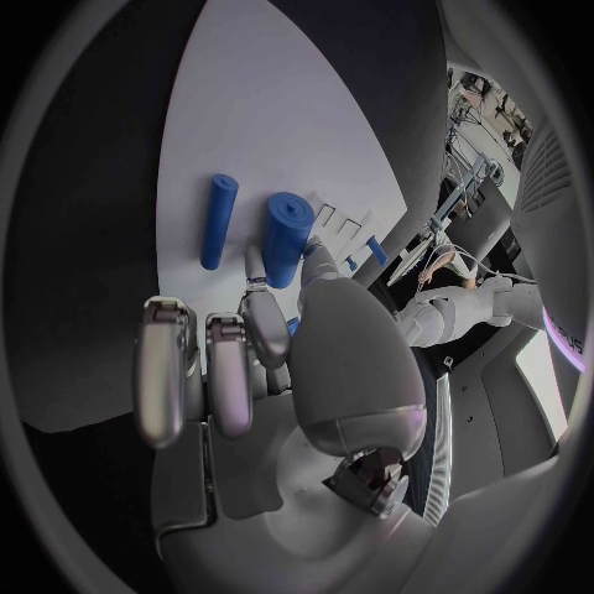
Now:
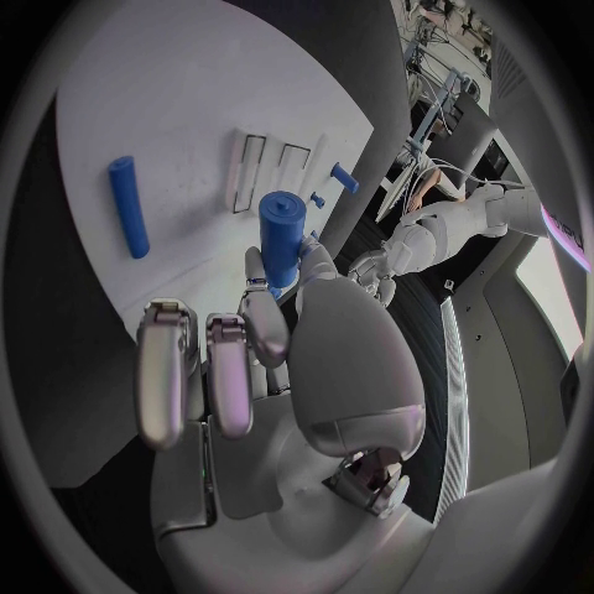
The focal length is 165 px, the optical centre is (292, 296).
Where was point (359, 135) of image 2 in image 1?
[395, 214]
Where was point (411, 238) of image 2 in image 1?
[422, 315]
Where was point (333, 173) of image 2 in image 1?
[368, 243]
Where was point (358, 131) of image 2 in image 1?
[395, 211]
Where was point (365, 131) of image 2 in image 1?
[400, 211]
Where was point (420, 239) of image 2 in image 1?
[430, 318]
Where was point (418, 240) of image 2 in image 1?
[429, 319]
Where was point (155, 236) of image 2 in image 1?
[224, 255]
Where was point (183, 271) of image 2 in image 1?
[233, 291]
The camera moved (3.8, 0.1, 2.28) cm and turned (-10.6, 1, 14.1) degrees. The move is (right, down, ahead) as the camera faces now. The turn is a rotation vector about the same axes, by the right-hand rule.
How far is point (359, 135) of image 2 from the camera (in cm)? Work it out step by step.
In image 1: (395, 214)
Lens distortion: too large to triangulate
Estimated depth ≈ 21.6 cm
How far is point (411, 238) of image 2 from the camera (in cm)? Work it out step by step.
In image 1: (422, 315)
Lens distortion: too large to triangulate
Estimated depth ≈ 29.3 cm
